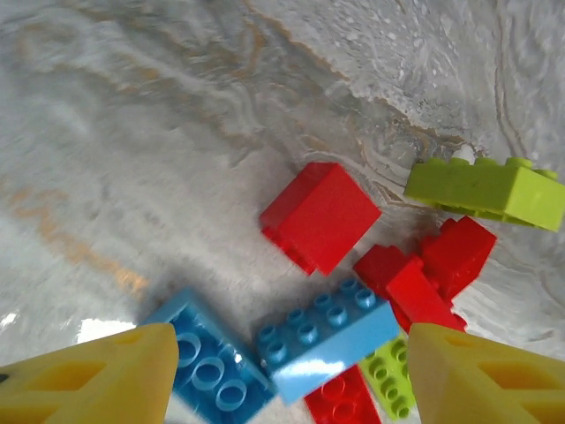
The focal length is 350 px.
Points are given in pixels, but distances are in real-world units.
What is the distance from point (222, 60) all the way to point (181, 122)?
0.03m

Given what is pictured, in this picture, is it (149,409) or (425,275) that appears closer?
(149,409)

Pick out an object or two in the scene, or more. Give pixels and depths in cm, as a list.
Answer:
- red brick [322,214]: 14.4 cm
- light blue brick [328,338]: 15.4 cm

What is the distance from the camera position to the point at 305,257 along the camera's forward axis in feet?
0.48

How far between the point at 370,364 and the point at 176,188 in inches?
5.47

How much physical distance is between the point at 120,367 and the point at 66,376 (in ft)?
0.05

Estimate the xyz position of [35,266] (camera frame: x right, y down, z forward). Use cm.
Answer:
(-10.4, 2.2, 14.2)

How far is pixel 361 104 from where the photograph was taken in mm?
176

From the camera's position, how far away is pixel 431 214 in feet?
0.65

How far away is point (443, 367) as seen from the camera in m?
0.07

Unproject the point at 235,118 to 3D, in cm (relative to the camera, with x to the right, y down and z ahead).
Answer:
(-2.4, -4.3, 15.8)

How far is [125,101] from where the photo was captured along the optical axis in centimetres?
14.4

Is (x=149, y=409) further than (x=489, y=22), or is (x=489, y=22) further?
(x=489, y=22)

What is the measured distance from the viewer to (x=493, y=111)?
7.98 inches

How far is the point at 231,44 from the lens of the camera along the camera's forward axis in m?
0.15

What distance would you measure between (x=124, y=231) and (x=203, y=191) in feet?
0.12

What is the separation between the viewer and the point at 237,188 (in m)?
0.16

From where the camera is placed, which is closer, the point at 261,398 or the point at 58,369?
the point at 58,369
